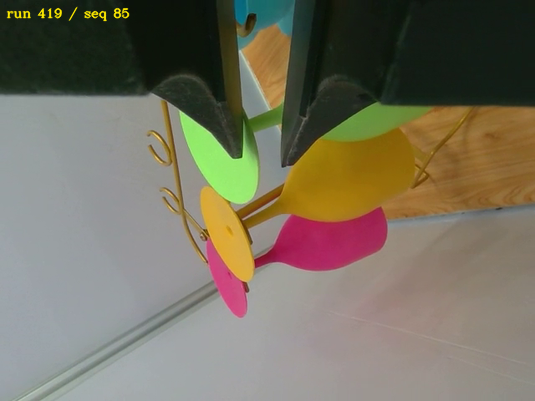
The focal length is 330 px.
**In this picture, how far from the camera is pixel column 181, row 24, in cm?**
4.1 cm

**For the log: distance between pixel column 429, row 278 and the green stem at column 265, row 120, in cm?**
27.9 cm

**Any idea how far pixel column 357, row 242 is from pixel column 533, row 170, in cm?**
22.4 cm

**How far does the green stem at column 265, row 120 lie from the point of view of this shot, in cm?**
16.1 cm

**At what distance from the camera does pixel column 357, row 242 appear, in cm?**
31.7 cm

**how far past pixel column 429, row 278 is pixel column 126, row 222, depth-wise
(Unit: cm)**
29.9 cm

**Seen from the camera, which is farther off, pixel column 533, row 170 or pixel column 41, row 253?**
pixel column 41, row 253

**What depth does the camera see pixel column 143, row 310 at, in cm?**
62.5 cm

